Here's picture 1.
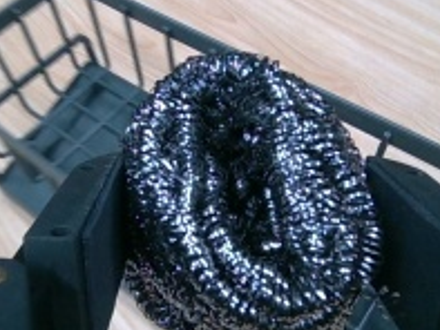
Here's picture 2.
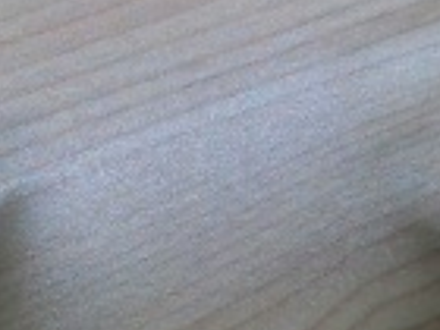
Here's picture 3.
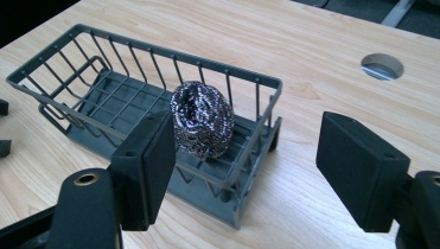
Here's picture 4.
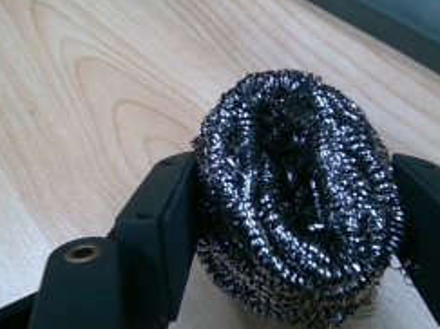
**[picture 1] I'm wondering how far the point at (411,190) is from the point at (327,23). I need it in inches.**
12.0 in

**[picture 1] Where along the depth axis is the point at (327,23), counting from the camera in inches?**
14.5 in

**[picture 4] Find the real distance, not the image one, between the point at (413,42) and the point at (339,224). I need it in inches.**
4.0 in

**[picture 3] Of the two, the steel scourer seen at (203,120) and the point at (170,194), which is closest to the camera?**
the steel scourer seen at (203,120)

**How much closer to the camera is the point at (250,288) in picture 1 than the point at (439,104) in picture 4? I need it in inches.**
2.4 in

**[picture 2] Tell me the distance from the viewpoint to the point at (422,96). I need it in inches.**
4.8 in

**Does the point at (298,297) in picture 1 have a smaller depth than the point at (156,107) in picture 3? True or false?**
true

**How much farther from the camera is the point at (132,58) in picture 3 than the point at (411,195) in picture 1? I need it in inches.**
12.0 in

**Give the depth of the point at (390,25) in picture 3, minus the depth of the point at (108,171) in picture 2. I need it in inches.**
44.8 in

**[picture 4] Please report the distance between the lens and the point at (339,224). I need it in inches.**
3.1 in

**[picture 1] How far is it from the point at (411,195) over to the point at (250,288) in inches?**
1.3 in

